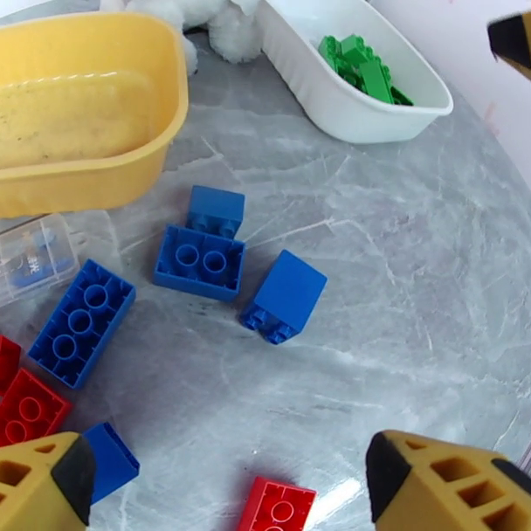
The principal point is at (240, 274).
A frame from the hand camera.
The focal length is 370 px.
Determine where the plush toy lies with respect to the gripper's fingertips, reporting x, y, z in cm with camera axes x forward, y left, z up.
17.4, 0.6, 27.2
